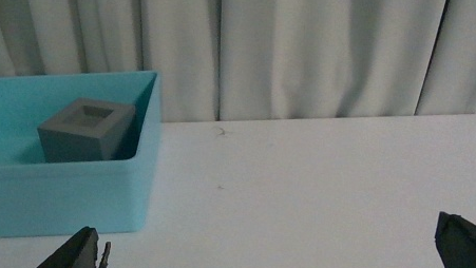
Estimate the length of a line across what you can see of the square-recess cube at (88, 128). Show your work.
Physical size ~ 11.8 cm
Endpoints: (38, 132), (135, 126)
Apparent size = sqrt((135 - 38)**2 + (132 - 126)**2) = 97 px
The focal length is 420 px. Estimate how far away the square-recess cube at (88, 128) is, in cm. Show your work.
Depth = focal length * physical size / apparent size = 420 * 11.8 / 97 = 51.1 cm
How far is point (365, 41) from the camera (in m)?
0.625
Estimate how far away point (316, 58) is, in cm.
63.8
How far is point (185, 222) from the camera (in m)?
0.488
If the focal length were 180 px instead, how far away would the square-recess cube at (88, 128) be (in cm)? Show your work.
Depth = focal length * physical size / apparent size = 180 * 11.8 / 97 = 21.9 cm
